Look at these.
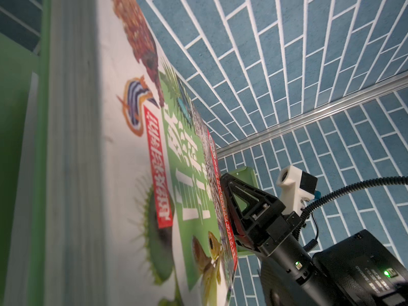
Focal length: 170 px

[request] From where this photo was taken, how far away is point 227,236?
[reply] 18.0 centimeters
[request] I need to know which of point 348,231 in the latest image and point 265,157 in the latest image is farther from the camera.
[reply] point 265,157 in the latest image
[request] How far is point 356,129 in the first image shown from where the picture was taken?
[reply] 59.9 centimeters
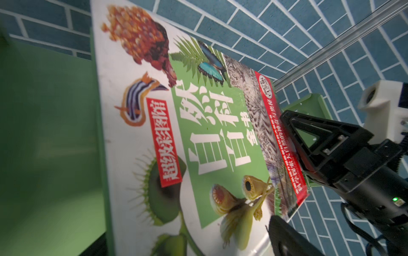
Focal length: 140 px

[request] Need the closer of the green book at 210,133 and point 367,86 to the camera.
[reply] the green book at 210,133
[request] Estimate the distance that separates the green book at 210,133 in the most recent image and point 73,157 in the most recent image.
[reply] 12.0 centimeters
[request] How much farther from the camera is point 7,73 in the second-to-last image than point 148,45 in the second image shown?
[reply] 3.3 centimeters
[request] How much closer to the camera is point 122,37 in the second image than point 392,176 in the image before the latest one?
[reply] 44.6 centimeters
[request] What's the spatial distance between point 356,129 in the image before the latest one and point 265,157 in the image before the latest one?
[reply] 28.7 centimeters
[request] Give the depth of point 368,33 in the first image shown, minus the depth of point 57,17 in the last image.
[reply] 17.1 centimeters
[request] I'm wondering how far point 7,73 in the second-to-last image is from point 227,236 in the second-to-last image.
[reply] 23.0 centimeters
